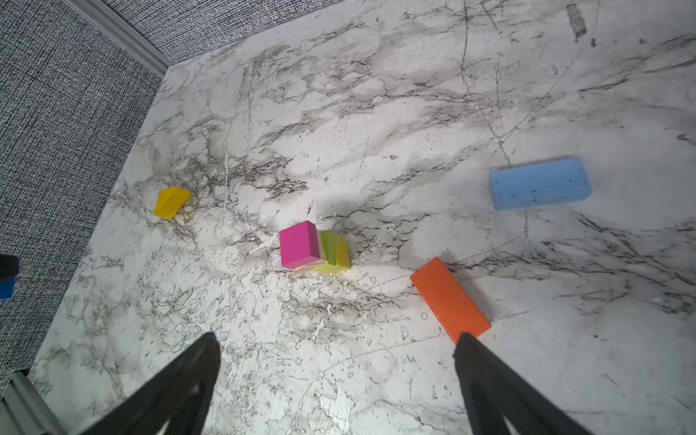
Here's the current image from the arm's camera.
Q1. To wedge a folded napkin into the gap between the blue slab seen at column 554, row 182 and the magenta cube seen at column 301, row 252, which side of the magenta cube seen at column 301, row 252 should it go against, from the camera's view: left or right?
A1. right

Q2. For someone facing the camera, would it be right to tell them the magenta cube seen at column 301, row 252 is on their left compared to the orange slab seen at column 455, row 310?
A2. no

